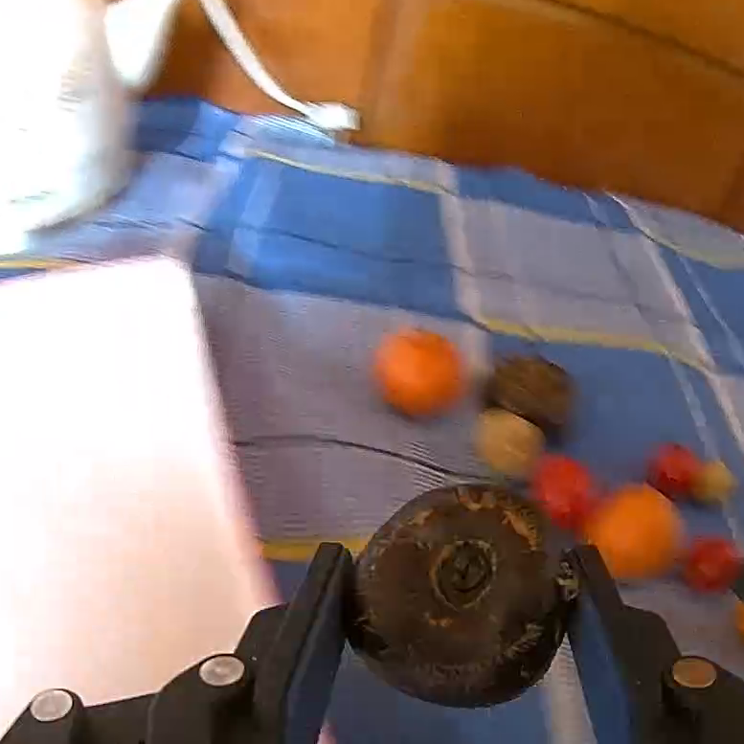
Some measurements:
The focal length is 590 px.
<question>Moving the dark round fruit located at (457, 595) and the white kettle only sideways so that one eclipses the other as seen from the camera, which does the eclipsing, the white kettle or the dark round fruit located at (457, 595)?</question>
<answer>the dark round fruit</answer>
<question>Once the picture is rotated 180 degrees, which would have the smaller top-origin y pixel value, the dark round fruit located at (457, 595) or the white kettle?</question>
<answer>the dark round fruit</answer>
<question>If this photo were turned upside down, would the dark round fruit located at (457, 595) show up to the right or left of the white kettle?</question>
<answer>left</answer>
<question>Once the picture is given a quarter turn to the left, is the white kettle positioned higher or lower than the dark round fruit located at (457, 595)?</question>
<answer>lower</answer>
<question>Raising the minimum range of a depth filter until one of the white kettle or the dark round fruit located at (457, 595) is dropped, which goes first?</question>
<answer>the dark round fruit</answer>
